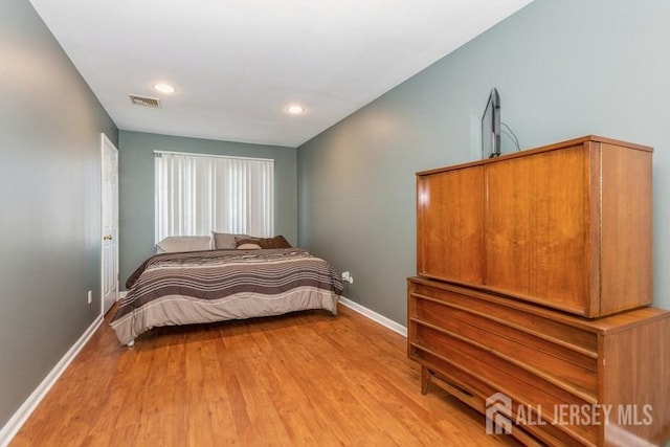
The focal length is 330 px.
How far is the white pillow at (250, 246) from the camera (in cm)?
484.8
